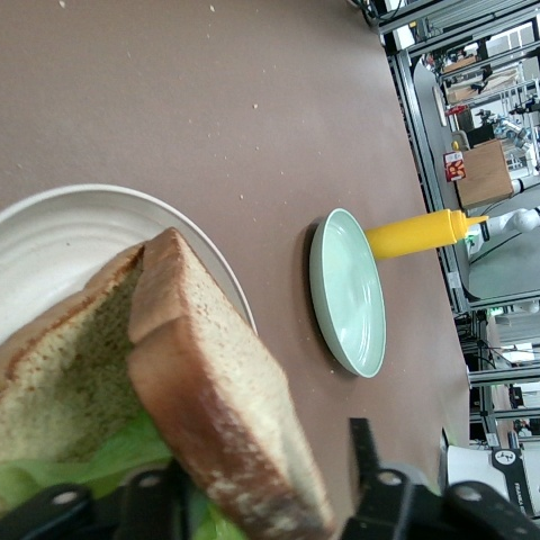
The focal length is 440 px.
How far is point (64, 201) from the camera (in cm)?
20.8
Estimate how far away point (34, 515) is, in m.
0.099
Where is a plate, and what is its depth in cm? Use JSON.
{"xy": [347, 295], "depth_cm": 55.0}
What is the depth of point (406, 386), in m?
0.752
